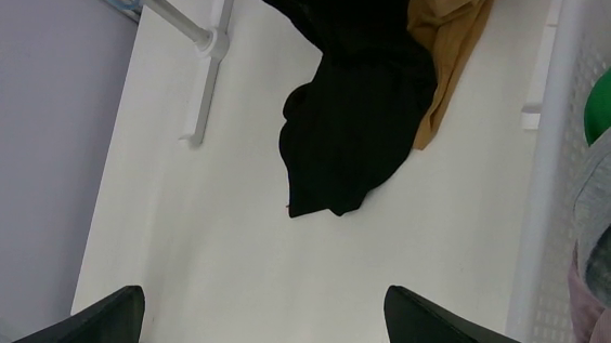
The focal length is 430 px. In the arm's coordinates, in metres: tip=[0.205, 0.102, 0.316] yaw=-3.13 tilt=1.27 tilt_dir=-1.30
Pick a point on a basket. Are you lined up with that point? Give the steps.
Basket: at (540, 305)
Going straight down, the gripper lands at: (486, 334)
Error right in the image ≈ 0.057 m
Error up in the image ≈ 0.010 m
Image right, in the arm's axes = (cos(yaw), sin(yaw)) = (cos(-3.13), sin(-3.13)) = (-1.000, -0.012)
Image up, in the arm's axes = (-sin(yaw), cos(yaw)) = (0.012, -1.000)
Move = error right * image right + error up * image up = 0.057 * (-1.000, -0.012) + 0.010 * (0.012, -1.000) = (-0.057, -0.011) m
Target = tip + move = (0.205, 0.102) + (-0.057, -0.011) = (0.148, 0.091) m
Distance to move = sqrt((-0.057)^2 + (-0.011)^2) = 0.058 m
Lined up (within 0.02 m)? 0.058 >= 0.02, so no
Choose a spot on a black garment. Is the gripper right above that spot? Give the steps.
Black garment: at (352, 121)
Going straight down, the gripper lands at: (486, 334)
Error right in the image ≈ -0.102 m
Error up in the image ≈ 0.248 m
Image right, in the arm's axes = (cos(yaw), sin(yaw)) = (cos(-3.13), sin(-3.13)) = (-1.000, -0.012)
Image up, in the arm's axes = (-sin(yaw), cos(yaw)) = (0.012, -1.000)
Move = error right * image right + error up * image up = -0.102 * (-1.000, -0.012) + 0.248 * (0.012, -1.000) = (0.105, -0.247) m
Target = tip + move = (0.205, 0.102) + (0.105, -0.247) = (0.310, -0.145) m
Distance to move = sqrt(0.105^2 + (-0.247)^2) = 0.268 m
Lined up (within 0.02 m)? 0.268 >= 0.02, so no
